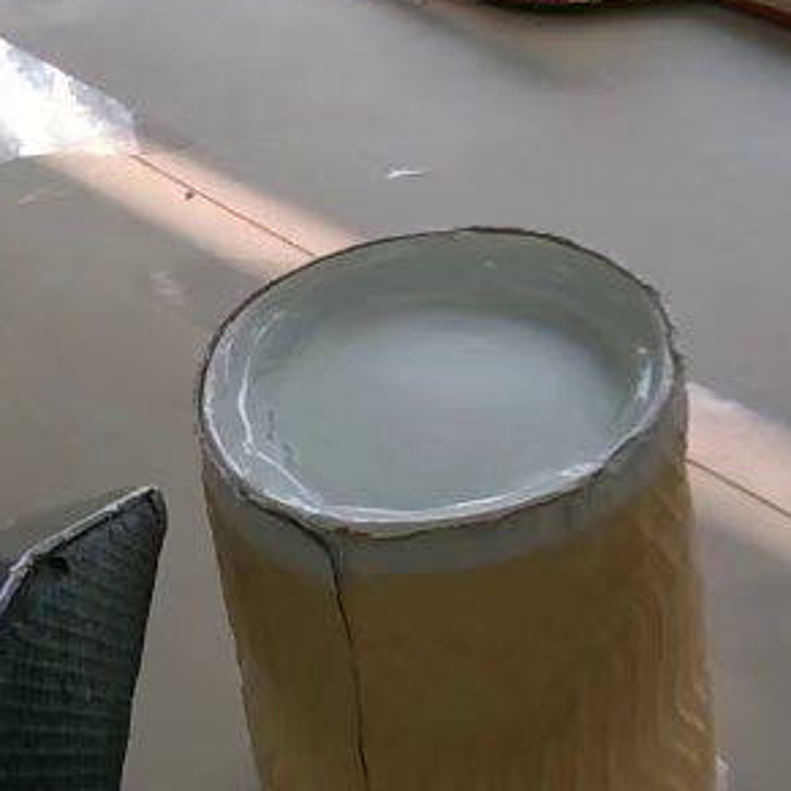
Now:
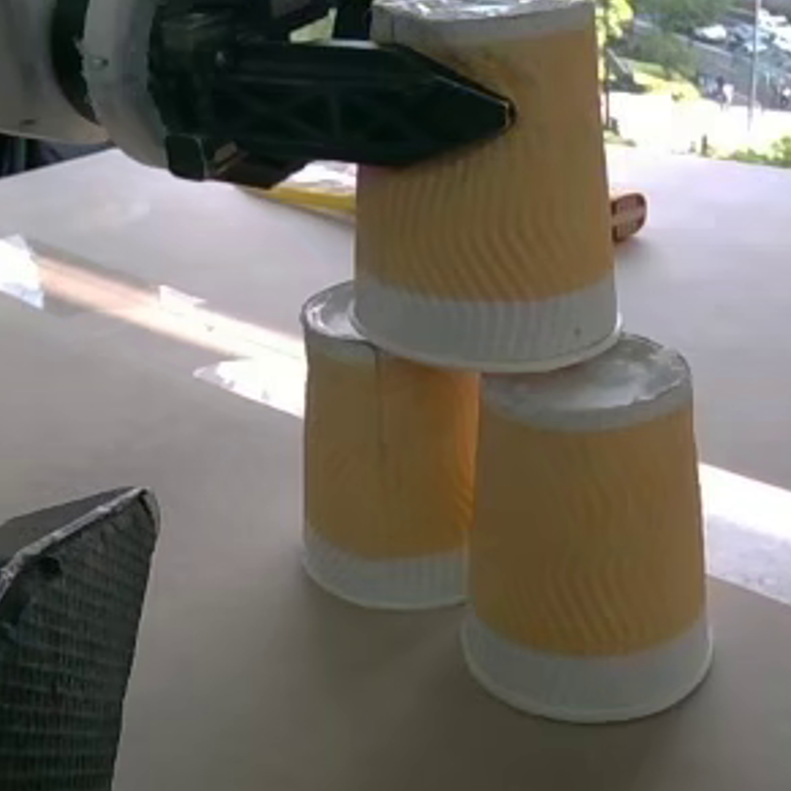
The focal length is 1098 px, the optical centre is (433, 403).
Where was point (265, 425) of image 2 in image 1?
hidden
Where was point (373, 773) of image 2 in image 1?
out of view
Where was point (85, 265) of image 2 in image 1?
[47, 78]
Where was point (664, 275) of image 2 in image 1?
out of view
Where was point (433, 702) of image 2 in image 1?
out of view
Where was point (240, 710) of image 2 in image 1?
out of view
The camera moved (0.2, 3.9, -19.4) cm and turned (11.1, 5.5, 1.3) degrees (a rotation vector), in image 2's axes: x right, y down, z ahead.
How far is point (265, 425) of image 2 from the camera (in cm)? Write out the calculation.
In image 1: hidden, so can't triangulate
Estimated depth ≈ 44.2 cm
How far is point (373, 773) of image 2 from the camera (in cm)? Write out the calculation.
In image 1: out of view, so can't triangulate
Estimated depth ≈ 27.2 cm
